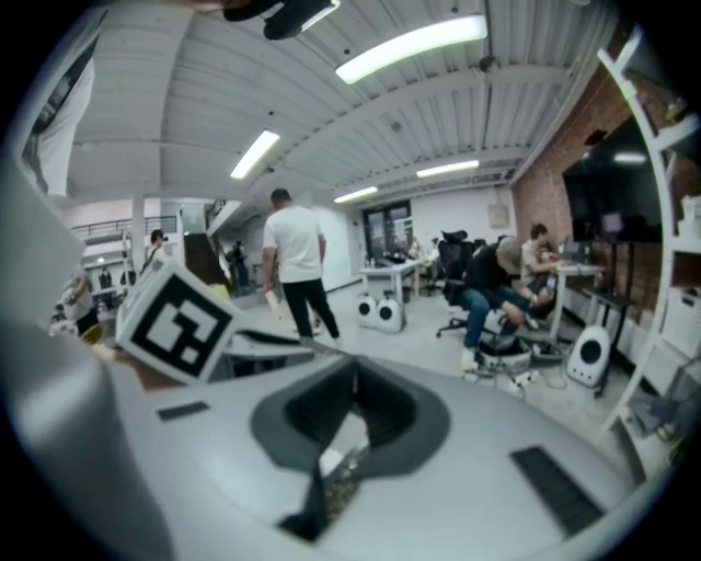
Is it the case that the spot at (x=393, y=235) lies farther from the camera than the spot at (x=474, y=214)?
yep

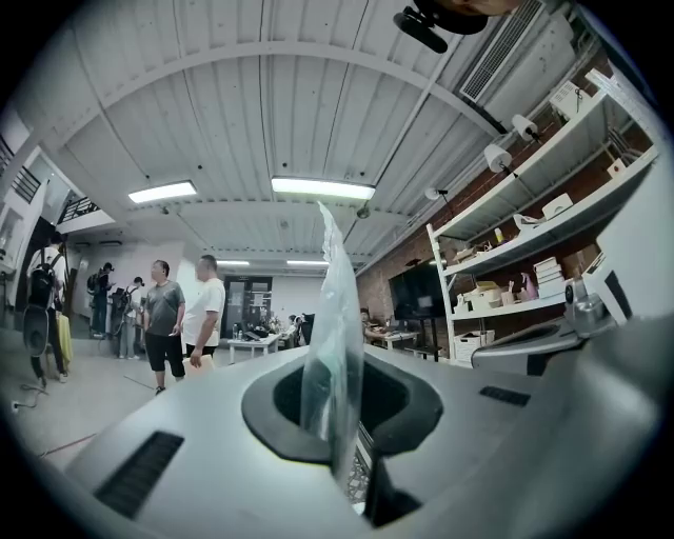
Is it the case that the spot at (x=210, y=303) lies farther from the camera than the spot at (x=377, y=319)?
nope

